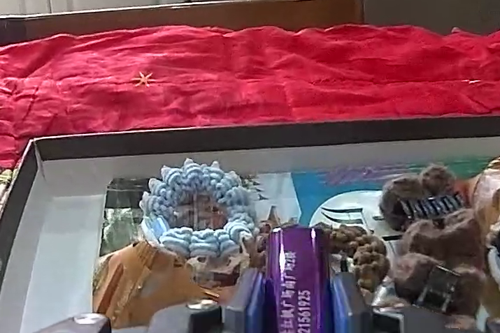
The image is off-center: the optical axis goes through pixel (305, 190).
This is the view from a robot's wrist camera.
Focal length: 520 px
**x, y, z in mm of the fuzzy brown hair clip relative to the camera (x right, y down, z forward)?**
68, 44, 233

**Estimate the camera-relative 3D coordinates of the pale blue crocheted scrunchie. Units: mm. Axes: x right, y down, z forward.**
-51, 28, 256

